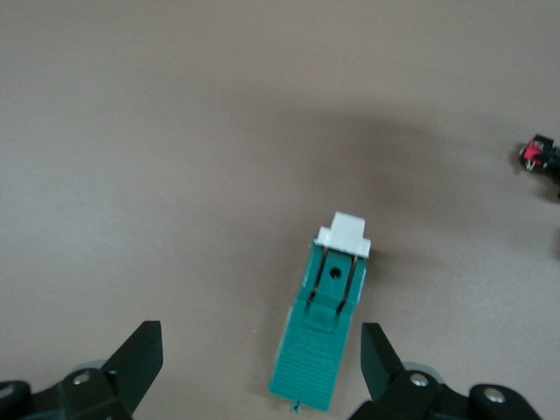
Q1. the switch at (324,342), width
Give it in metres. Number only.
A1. 0.043

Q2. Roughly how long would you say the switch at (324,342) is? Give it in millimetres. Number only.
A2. 134

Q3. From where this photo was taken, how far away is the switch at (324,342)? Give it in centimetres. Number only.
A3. 23.8

